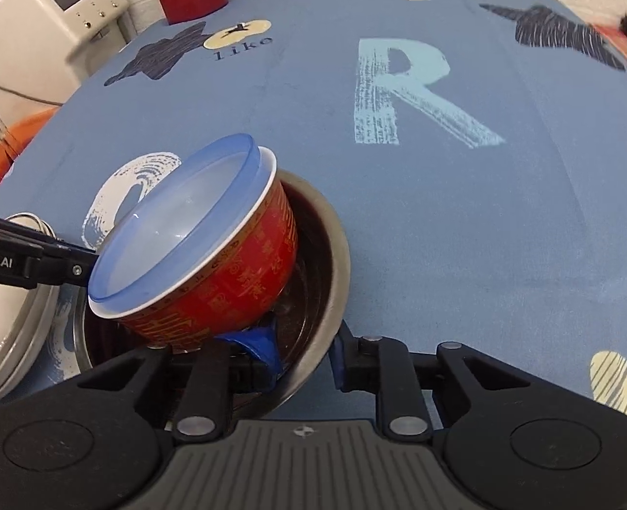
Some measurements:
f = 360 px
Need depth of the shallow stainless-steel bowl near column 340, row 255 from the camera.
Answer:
5.3 inches
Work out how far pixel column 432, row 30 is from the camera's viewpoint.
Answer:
14.3 inches
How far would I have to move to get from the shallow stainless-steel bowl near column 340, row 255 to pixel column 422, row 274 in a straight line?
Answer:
3.0 inches
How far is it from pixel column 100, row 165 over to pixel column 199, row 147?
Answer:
4.9 inches
